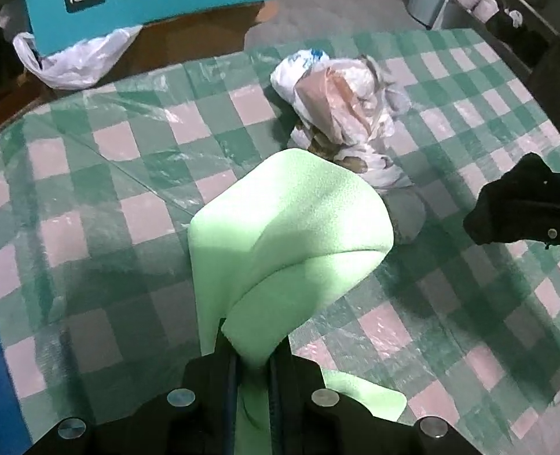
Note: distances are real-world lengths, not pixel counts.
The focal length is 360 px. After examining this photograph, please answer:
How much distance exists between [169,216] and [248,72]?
0.487 ft

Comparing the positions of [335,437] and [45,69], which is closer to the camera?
[335,437]

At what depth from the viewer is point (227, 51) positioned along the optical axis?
55.5 cm

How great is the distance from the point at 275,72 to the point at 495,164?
24.9 cm

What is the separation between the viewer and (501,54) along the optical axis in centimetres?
90.2

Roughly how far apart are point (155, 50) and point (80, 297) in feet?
1.317

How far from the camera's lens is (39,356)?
0.168 meters

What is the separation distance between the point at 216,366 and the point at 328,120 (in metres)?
0.178

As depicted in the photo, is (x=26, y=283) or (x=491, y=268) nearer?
(x=26, y=283)

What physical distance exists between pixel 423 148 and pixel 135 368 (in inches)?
11.90

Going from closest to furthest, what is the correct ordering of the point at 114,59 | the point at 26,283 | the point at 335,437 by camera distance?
the point at 335,437 → the point at 26,283 → the point at 114,59

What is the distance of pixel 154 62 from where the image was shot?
46.9 cm

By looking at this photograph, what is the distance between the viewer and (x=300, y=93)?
220 millimetres

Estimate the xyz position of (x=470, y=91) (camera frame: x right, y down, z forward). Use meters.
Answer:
(0.232, -0.163, 0.361)

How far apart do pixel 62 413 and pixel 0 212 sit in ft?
0.495

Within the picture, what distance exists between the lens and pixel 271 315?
0.097m

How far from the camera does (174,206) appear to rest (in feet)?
0.775

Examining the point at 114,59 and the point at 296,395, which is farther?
the point at 114,59

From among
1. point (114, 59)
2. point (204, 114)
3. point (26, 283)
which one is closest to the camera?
point (26, 283)

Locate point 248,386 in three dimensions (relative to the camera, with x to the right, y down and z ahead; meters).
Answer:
(-0.009, 0.048, 0.099)

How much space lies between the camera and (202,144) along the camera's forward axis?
261 millimetres

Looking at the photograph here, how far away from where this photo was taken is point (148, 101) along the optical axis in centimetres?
25.7

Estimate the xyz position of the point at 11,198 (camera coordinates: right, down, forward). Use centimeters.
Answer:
(-19.3, -2.3, 20.3)
